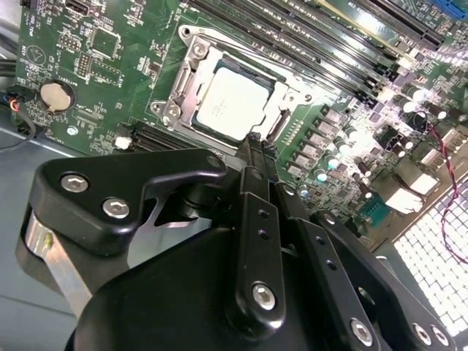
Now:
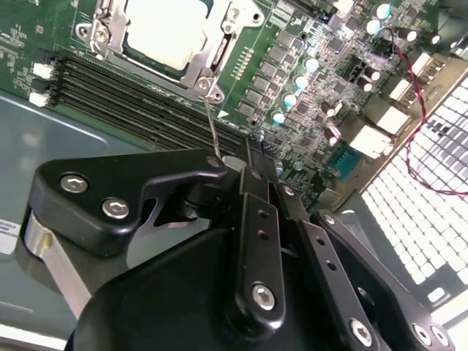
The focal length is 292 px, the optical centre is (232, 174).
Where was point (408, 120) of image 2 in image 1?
[437, 184]
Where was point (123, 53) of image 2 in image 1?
[191, 125]
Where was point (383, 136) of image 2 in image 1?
[413, 195]
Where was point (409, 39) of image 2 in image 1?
[439, 117]
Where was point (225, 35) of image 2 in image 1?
[281, 111]
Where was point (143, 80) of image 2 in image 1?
[205, 145]
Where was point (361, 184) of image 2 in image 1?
[393, 234]
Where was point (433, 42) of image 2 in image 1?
[460, 119]
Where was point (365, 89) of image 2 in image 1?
[400, 155]
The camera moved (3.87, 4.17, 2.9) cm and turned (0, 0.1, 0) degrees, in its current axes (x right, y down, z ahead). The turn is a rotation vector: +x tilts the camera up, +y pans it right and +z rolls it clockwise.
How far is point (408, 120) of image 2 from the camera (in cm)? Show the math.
Match in image 1: (437, 184)
Lens distortion: small
Corrected for the turn = (437, 184) rotated by (0, -0.1, 0) degrees = (436, 184)
Disparity in y = 184 − 120 = 64 px
Pixels from centre = 184 − 174 = 10 px
Depth = (focal length × move down − pixels from centre × move ahead) ÷ disparity = (292 × 4.17 − 10 × 2.9) ÷ 64 = (1217.64 − 29) ÷ 64 = 1188.64 ÷ 64 = 18.6 cm
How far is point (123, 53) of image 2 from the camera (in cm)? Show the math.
Match in image 1: (191, 125)
Lens distortion: small
Corrected for the turn = (191, 125) rotated by (0, -0.1, 0) degrees = (190, 125)
Disparity in y = 125 − 53 = 72 px
Pixels from centre = 125 − 174 = -49 px
Depth = (focal length × move down − pixels from centre × move ahead) ÷ disparity = (292 × 4.17 − (-49) × 2.9) ÷ 72 = (1217.64 − (-142.1)) ÷ 72 = 1359.74 ÷ 72 = 18.9 cm
